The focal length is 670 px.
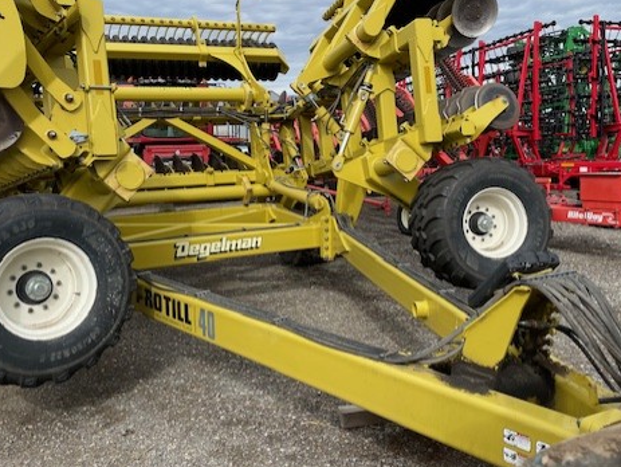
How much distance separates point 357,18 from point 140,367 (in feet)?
10.3

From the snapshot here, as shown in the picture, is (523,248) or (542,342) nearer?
(542,342)

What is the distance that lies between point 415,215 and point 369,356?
2.14m

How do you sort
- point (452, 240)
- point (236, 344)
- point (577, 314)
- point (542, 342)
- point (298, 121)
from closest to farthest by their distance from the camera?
point (577, 314)
point (542, 342)
point (236, 344)
point (452, 240)
point (298, 121)

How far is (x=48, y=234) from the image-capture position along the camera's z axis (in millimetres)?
3018

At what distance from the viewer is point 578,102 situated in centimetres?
1175

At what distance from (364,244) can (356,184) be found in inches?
31.8

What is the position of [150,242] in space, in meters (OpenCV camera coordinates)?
(-0.94, 0.05, 3.92)

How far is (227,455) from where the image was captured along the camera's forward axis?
2767mm

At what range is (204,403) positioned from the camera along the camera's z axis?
3279mm

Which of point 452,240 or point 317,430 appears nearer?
point 317,430

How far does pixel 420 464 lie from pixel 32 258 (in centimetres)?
195

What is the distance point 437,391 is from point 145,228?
122 inches

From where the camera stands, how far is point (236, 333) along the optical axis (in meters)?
2.90

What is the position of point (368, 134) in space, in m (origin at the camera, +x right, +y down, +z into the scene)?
(0.75, -1.28, 8.58)

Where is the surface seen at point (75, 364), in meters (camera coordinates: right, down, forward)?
(-1.04, 0.58, 2.98)

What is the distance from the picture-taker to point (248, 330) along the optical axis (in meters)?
2.82

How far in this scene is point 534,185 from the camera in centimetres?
453

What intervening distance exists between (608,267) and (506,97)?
222cm

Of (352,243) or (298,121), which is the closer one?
(352,243)

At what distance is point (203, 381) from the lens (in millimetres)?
3546

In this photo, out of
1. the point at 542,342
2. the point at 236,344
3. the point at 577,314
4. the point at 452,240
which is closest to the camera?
the point at 577,314

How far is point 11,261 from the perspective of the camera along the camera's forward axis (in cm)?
301
